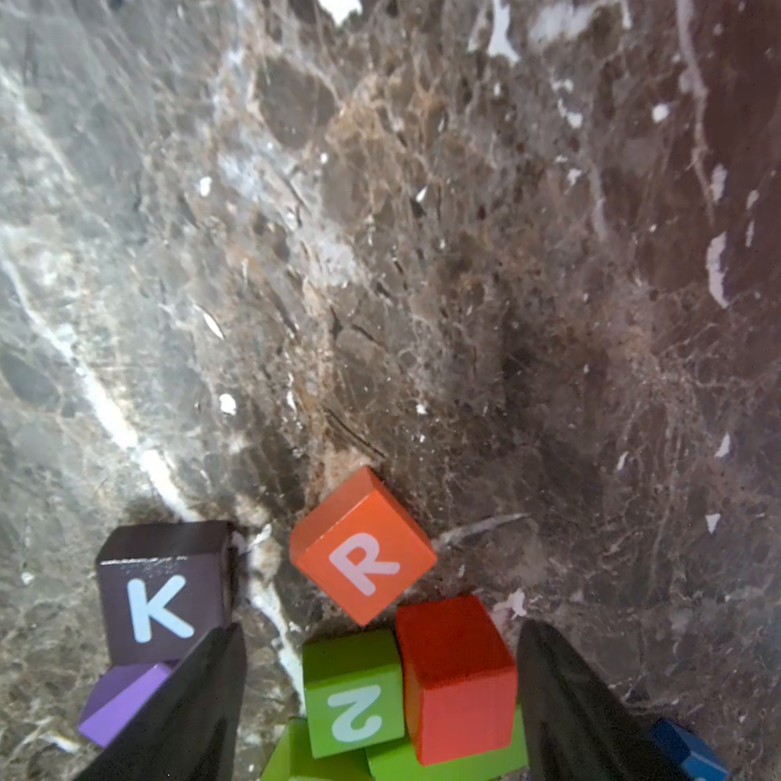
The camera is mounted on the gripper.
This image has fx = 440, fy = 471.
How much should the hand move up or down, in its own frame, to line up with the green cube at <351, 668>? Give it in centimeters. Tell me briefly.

Moving 3.7 cm down aligns it.

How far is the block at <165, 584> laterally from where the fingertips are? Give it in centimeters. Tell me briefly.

From here, 5.2 cm left.

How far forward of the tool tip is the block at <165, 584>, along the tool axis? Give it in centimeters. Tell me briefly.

Approximately 1.5 cm.

